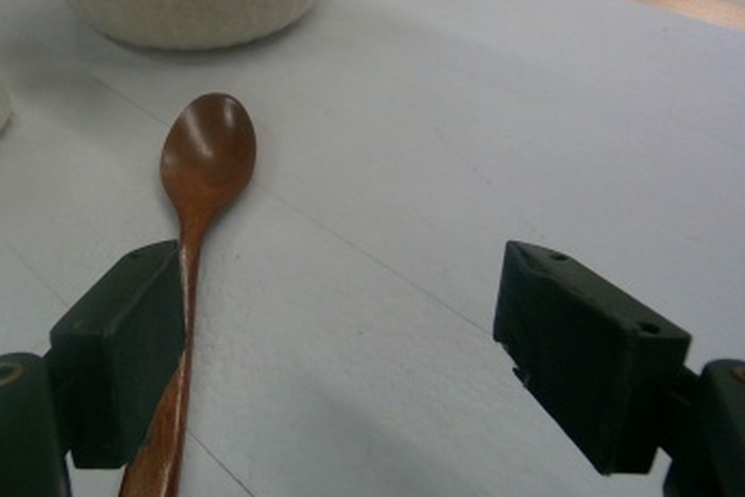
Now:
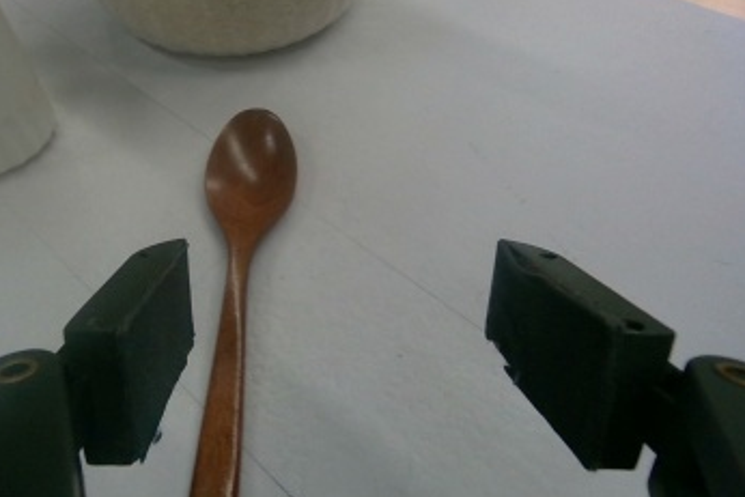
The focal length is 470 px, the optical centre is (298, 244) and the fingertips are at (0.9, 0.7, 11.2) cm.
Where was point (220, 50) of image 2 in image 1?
[184, 43]
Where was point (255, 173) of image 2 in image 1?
[213, 155]
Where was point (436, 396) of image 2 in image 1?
[398, 374]
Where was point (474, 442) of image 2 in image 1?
[439, 420]
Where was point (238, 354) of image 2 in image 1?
[186, 331]
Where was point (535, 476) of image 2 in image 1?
[505, 455]
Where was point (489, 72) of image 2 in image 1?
[455, 65]
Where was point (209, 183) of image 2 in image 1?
[165, 165]
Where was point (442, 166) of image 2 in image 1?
[407, 150]
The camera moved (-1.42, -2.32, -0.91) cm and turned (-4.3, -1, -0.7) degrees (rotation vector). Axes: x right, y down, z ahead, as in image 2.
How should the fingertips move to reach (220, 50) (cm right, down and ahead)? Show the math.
Match in image 1: (184, 43)
Lens distortion: small
With the camera's turn undone = (184, 43) rotated by (4.3, 1, 0.7) degrees = (191, -1)
Shift in y = -1 - 50 = -51 px
Pixels from centre = -1 - 244 = -245 px
Depth = (focal length * move down - pixels from centre * move ahead) / shift = (470 * (-2.32) - (-245) * (-0.91)) / (-51) = (-1090.4 - 222.95) / (-51) = -1313.35 / (-51) = 25.8 cm
Right of the camera = (x - centre x) * depth / focal length = (220 - 298) * 25.8 / 470 = -4.3 cm
Down from the camera = (y - centre y) * depth / focal length = (50 - 244) * 25.8 / 470 = -10.6 cm
Offset = (right, down, depth) - fingertips = (-4.3, -10.6, 25.8) - (0.9, 0.7, 11.2) = (-5.2, -11.3, 14.6) cm
Between the fingers? no
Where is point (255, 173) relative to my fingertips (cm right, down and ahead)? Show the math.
Match in image 1: (213, 155)
Lens distortion: small
With the camera's turn undone = (213, 155) rotated by (4.3, 1, 0.7) degrees = (221, 117)
Shift in y = 117 - 173 = -56 px
Pixels from centre = 117 - 244 = -127 px
Depth = (focal length * move down - pixels from centre * move ahead) / shift = (470 * (-2.32) - (-127) * (-0.91)) / (-56) = (-1090.4 - 115.57) / (-56) = -1205.97 / (-56) = 21.5 cm
Right of the camera = (x - centre x) * depth / focal length = (255 - 298) * 21.5 / 470 = -2.0 cm
Down from the camera = (y - centre y) * depth / focal length = (173 - 244) * 21.5 / 470 = -3.2 cm
Offset = (right, down, depth) - fingertips = (-2.0, -3.2, 21.5) - (0.9, 0.7, 11.2) = (-2.9, -3.9, 10.3) cm
Between the fingers? no
